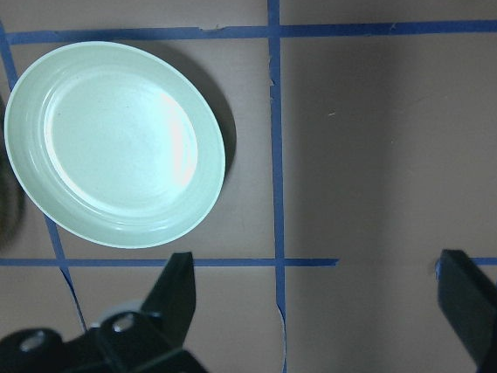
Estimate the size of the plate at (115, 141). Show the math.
Actual size ≈ 19.5 cm
Opposite edges: (33, 63), (195, 226)
Size in pixels = √((195 - 33)² + (226 - 63)²) = 230 px
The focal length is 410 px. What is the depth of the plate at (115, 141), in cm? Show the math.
Distance from the camera = focal length × actual size / size in pixels = 410 × 19.5 / 230 = 34.8 cm
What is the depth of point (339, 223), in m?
0.414
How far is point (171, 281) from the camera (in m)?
0.121
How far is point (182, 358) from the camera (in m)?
0.080
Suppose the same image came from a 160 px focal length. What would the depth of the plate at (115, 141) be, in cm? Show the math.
Distance from the camera = focal length × actual size / size in pixels = 160 × 19.5 / 230 = 13.6 cm
